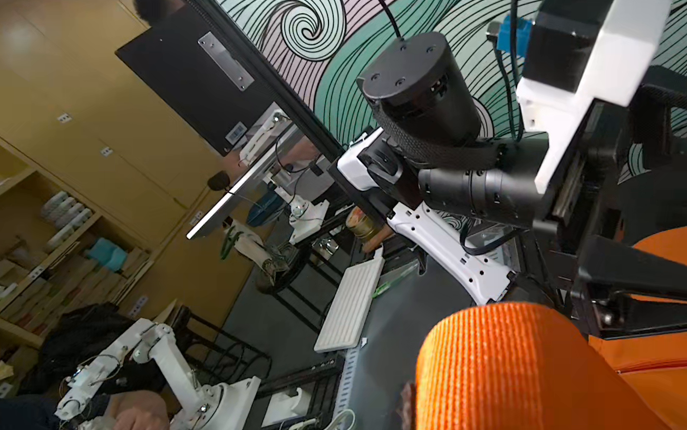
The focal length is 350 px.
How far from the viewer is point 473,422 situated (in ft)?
0.224

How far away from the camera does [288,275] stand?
155.7 centimetres

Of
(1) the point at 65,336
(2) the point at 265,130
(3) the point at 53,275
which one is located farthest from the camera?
(3) the point at 53,275

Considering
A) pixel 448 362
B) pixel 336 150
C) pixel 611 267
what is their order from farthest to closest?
pixel 336 150 → pixel 611 267 → pixel 448 362

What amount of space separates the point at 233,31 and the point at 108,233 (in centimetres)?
256.6

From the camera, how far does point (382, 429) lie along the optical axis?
2.109 feet

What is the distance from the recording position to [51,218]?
2561mm

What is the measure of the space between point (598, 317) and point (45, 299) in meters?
2.915

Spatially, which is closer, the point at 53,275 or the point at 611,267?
the point at 611,267

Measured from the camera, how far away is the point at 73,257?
101.66 inches

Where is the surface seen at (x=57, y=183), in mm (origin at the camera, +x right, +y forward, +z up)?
(-1727, 2592, 195)

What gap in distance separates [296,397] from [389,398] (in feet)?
0.831

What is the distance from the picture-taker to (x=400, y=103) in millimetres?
202

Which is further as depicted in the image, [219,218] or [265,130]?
[219,218]

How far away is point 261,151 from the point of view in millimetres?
795

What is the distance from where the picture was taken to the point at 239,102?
2.475 ft

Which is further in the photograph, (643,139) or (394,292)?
(394,292)

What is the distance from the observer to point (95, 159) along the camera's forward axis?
2.785 m

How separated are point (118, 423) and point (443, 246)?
66.3cm

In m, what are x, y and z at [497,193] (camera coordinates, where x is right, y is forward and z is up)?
(0.101, 0.215, 0.013)

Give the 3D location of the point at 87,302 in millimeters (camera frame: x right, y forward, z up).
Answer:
(-1513, 2542, -488)

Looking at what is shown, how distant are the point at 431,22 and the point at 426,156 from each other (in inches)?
16.90

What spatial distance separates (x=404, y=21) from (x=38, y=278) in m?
2.674
